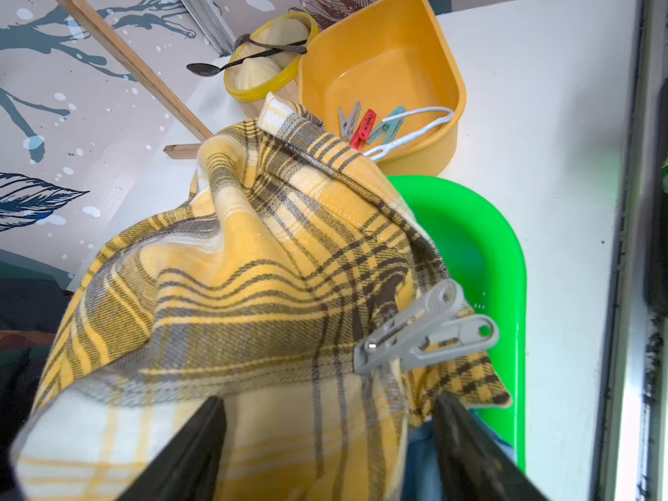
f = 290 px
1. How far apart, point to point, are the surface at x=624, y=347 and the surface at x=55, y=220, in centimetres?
75.5 centimetres or so.
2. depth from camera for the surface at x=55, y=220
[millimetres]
Close to 500 millimetres.
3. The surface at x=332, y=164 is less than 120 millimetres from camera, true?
No
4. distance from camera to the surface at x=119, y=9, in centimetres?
53.3 centimetres from the camera.
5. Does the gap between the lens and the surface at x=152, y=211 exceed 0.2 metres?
Yes
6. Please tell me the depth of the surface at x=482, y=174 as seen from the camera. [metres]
About 0.290 metres from the camera.
